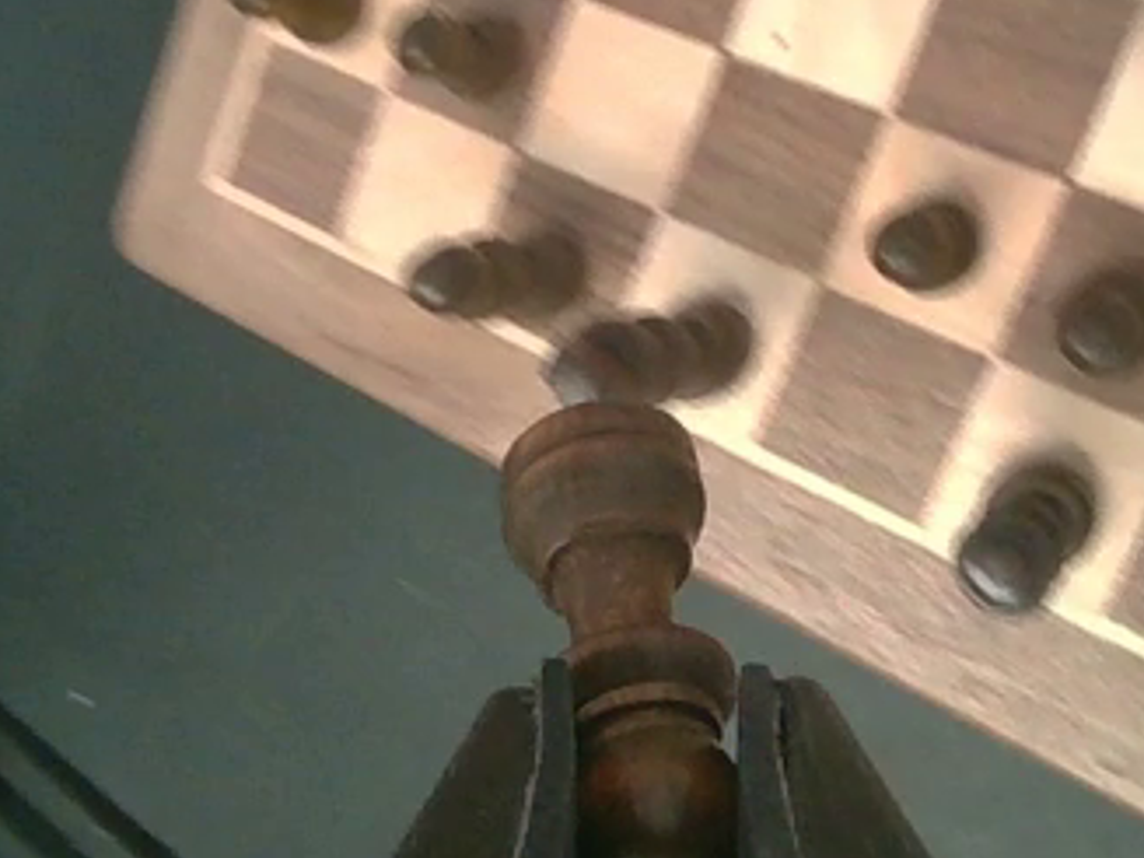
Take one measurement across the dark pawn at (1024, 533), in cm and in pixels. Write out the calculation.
Real size ≈ 1.2 cm
Edges: (987, 509), (1066, 562)
Apparent size = √((1066 − 987)² + (562 − 509)²) = 95 px
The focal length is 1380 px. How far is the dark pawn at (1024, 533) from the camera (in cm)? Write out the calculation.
Depth = focal length × real size ÷ apparent size = 1380 × 1.2 ÷ 95 = 17.4 cm
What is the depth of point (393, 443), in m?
0.290
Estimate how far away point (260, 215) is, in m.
0.274
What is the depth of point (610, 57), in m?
0.243
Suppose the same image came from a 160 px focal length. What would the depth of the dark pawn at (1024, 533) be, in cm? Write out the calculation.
Depth = focal length × real size ÷ apparent size = 160 × 1.2 ÷ 95 = 2.0 cm
